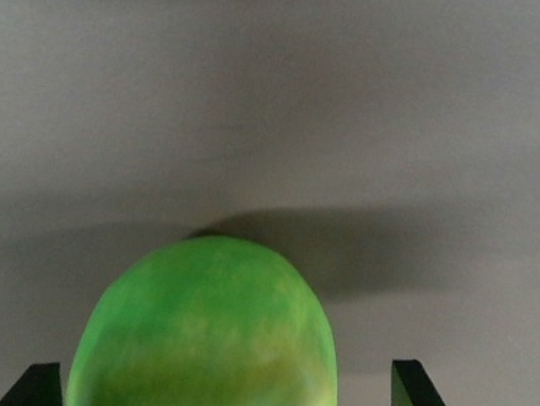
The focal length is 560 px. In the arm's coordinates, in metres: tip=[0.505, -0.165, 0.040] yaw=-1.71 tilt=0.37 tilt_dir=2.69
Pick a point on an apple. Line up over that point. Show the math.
Apple: pixel (203, 376)
Spot straight below the gripper: (227, 371)
Error right in the image ~ -0.004 m
Error up in the image ~ 0.013 m
Image right, in the arm's axes = (cos(yaw), sin(yaw)) = (cos(-1.71), sin(-1.71)) = (-0.139, -0.990)
Image up, in the arm's axes = (-sin(yaw), cos(yaw)) = (0.990, -0.139)
Move = error right * image right + error up * image up = -0.004 * (-0.139, -0.990) + 0.013 * (0.990, -0.139) = (0.013, 0.002) m
New position = tip + move = (0.505, -0.165) + (0.013, 0.002) = (0.518, -0.163) m
Distance to move = sqrt(0.013**2 + 0.002**2) = 0.013 m
Lined up to begin with (within 0.02 m)? 0.013 < 0.02, so yes
